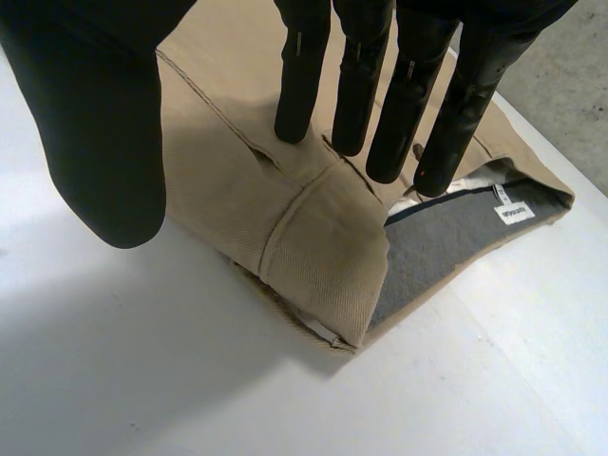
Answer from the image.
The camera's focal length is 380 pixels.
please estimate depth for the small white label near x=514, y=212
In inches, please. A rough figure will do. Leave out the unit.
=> 12
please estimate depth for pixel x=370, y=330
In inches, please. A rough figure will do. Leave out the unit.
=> 6
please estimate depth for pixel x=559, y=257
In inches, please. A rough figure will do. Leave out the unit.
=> 12
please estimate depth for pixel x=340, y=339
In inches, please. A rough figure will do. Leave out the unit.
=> 6
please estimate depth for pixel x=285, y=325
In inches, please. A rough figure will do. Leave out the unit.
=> 6
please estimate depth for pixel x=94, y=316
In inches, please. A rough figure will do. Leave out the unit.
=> 4
